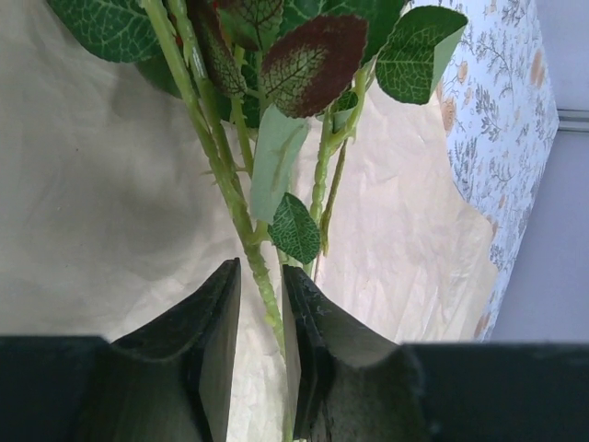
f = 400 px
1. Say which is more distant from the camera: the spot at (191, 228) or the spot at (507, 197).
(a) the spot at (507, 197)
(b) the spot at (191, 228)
(a)
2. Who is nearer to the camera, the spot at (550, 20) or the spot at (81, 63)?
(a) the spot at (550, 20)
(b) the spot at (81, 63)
(b)
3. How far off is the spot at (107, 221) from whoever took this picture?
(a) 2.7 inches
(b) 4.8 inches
(b)
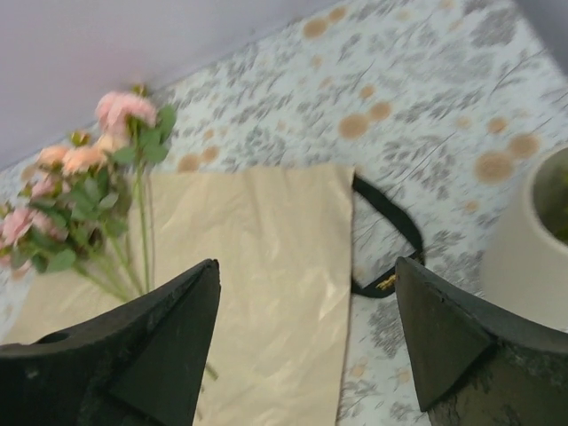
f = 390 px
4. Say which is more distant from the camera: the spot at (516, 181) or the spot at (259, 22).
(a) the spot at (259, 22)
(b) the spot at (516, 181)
(a)
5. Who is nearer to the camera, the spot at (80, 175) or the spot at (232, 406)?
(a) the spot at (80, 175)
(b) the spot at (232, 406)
(b)
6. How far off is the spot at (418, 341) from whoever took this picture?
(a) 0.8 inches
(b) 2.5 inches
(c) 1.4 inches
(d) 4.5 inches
(d)
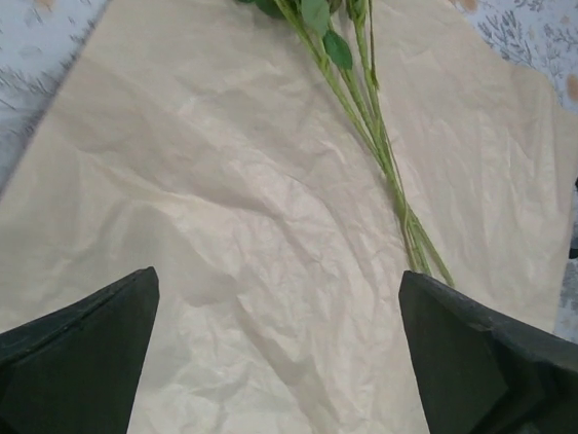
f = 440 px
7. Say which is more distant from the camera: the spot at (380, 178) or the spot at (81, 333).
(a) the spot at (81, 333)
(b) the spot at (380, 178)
(b)
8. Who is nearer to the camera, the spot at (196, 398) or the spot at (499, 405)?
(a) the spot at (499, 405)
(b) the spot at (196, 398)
(a)
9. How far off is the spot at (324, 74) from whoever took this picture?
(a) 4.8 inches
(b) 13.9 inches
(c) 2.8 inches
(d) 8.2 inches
(b)
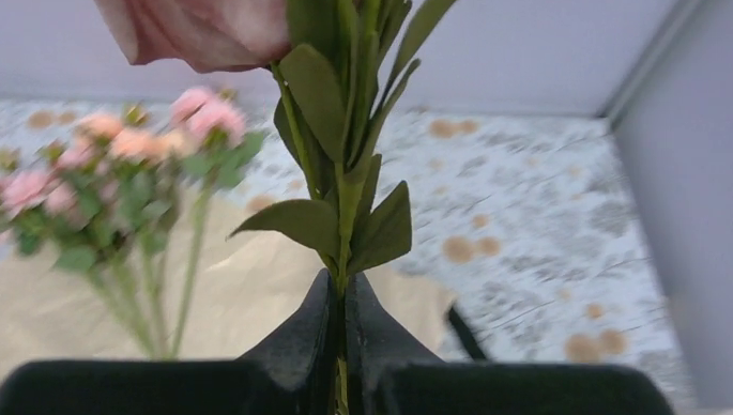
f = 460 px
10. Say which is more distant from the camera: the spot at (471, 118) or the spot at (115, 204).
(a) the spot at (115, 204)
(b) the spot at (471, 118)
(b)
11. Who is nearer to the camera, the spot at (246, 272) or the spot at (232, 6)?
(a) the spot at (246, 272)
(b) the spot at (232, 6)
(b)
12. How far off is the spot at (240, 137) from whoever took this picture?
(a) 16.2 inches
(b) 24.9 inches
(b)
